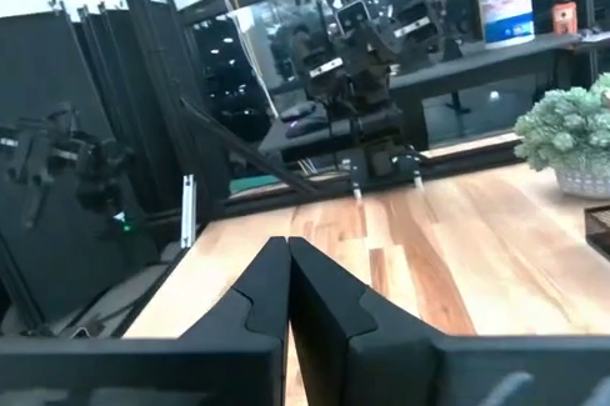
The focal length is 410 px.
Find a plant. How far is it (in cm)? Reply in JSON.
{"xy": [573, 131], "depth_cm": 46.7}
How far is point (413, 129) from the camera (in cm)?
101.1
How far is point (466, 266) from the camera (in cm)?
44.5
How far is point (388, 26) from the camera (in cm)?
54.0
